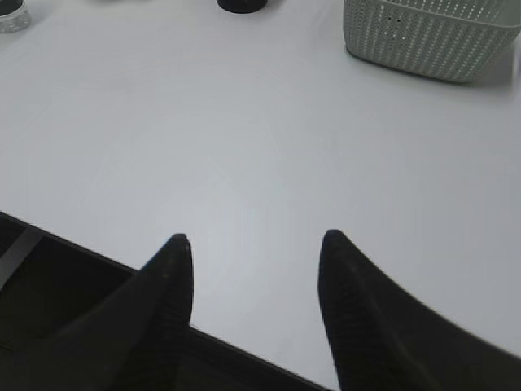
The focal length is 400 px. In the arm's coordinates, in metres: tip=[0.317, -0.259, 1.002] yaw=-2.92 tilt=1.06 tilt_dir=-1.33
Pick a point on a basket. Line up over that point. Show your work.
Basket: at (431, 37)
Where the gripper would land: (266, 387)
Offset right in the picture: about 0.189 m
Offset up in the picture: about 0.323 m
Picture right, in the arm's axes = (cos(yaw), sin(yaw)) = (cos(-2.92), sin(-2.92)) = (-0.976, -0.220)
Picture up, in the arm's axes = (-sin(yaw), cos(yaw)) = (0.220, -0.976)
Move = offset right * picture right + offset up * picture up = 0.189 * (-0.976, -0.220) + 0.323 * (0.220, -0.976) = (-0.113, -0.357) m
Target = tip + move = (0.317, -0.259) + (-0.113, -0.357) = (0.204, -0.616) m
Length of the move = sqrt((-0.113)^2 + (-0.357)^2) = 0.374 m
Lined up already (within 0.02 m)? 0.374 >= 0.02, so no
